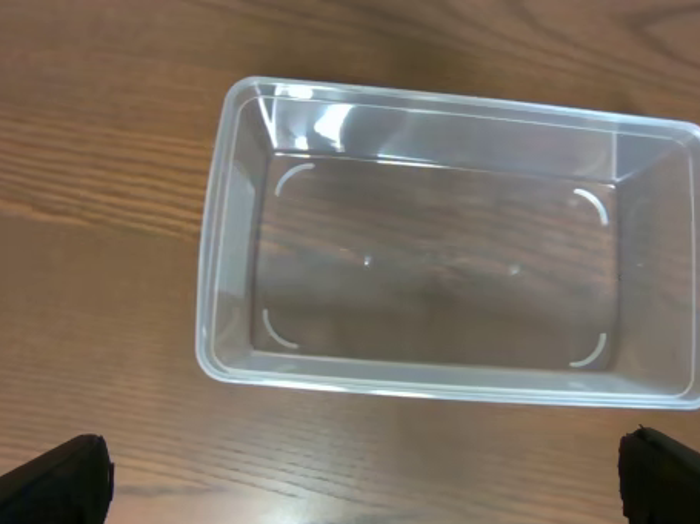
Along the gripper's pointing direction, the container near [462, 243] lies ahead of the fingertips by 0.306 meters.
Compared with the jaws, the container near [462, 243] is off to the right.
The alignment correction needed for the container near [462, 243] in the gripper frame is 0.064 meters right and 0.081 meters down.
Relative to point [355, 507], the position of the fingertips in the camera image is higher.
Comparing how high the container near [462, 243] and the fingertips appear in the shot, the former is higher.
